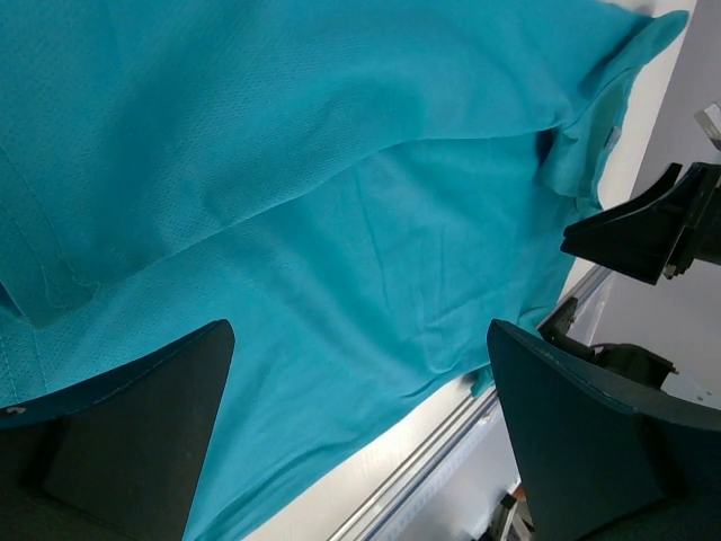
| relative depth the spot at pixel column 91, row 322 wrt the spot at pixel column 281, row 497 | -12.9 centimeters. |
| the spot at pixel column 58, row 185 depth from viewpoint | 13.2 centimeters. |
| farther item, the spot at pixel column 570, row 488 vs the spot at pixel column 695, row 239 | The spot at pixel column 695, row 239. |
